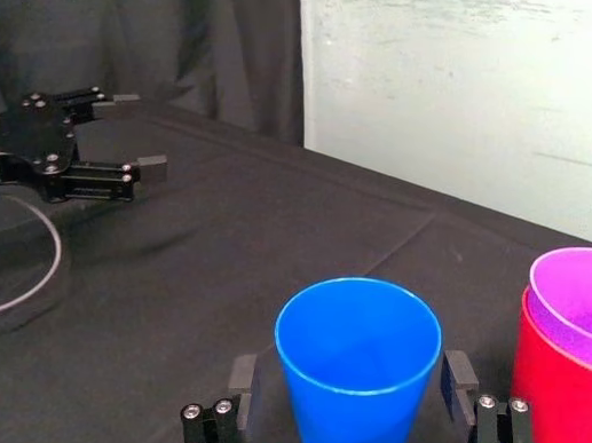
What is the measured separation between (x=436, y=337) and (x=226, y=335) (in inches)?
6.11

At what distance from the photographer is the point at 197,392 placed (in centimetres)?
25.1

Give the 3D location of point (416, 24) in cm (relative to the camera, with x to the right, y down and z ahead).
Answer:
(18.7, -30.6, 69.4)

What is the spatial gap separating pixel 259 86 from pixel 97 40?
27.7 cm

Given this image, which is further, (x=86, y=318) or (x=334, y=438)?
(x=86, y=318)

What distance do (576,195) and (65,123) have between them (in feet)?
2.085

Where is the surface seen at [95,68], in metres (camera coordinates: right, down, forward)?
(-0.314, -0.241, 0.727)

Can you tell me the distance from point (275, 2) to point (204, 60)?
0.159m

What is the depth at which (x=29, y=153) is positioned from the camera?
283 millimetres

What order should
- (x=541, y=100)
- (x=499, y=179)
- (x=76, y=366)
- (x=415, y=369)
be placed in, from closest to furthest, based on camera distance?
(x=415, y=369), (x=76, y=366), (x=541, y=100), (x=499, y=179)

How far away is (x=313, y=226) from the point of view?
0.400m

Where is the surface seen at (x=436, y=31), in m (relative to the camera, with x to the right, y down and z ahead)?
(0.214, -0.289, 0.675)

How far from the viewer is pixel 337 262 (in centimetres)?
35.1

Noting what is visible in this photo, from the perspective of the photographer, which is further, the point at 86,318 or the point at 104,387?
the point at 86,318

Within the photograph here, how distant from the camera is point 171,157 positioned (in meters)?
0.551

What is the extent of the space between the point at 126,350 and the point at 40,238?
0.177 metres

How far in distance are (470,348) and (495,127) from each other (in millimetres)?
496

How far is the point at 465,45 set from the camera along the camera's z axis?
0.653 metres

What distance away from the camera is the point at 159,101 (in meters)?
0.801

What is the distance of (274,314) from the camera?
0.303 meters

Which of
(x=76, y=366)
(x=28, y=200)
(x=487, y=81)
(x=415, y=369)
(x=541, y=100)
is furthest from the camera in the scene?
(x=487, y=81)

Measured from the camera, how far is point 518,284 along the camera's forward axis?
1.041ft

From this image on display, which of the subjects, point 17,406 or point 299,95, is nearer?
point 17,406
